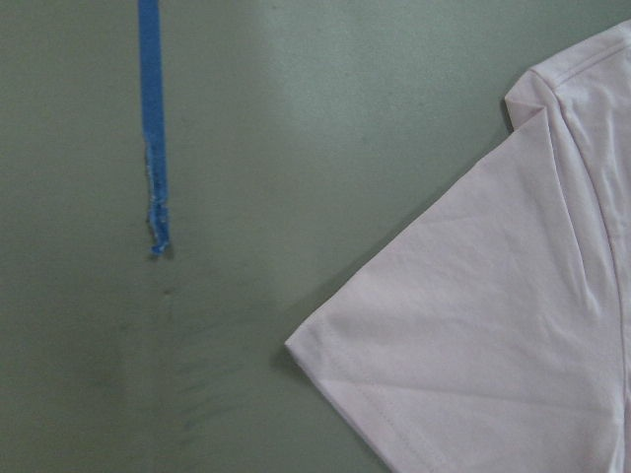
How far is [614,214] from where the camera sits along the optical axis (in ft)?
0.830

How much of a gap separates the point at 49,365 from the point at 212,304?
2.84 inches

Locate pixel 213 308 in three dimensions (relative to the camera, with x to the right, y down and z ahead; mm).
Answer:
(-47, 32, 210)

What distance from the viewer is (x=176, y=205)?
21.4cm

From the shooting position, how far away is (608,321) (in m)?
0.243

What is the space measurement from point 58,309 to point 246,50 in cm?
15.1

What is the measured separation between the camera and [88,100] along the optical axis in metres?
0.215

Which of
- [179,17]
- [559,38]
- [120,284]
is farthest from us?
[559,38]

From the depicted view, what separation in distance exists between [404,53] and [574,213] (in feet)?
0.414

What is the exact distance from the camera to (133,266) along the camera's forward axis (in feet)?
0.679

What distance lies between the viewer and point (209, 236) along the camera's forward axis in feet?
0.705

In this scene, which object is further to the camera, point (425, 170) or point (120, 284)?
point (425, 170)

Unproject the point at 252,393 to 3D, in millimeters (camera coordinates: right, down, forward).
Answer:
(-29, 70, 208)

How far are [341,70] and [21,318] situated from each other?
0.191 meters

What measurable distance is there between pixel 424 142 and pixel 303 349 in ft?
0.404

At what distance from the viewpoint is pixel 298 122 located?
0.757ft

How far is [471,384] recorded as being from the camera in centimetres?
22.5

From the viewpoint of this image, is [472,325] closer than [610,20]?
Yes

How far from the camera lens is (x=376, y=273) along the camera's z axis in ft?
0.739

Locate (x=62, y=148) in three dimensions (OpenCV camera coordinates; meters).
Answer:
(-0.116, -0.042, 0.210)

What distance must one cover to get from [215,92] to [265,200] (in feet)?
0.195

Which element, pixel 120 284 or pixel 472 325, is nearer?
pixel 120 284

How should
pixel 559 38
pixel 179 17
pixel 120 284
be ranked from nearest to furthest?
pixel 120 284
pixel 179 17
pixel 559 38
